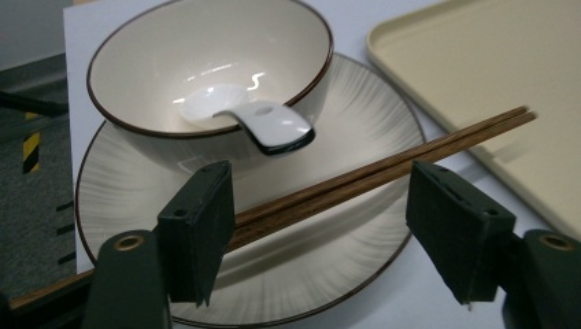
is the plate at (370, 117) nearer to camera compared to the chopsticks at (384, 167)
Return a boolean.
false
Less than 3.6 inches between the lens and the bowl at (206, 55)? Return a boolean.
false
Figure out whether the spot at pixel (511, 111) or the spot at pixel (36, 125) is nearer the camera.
The nearer one is the spot at pixel (511, 111).
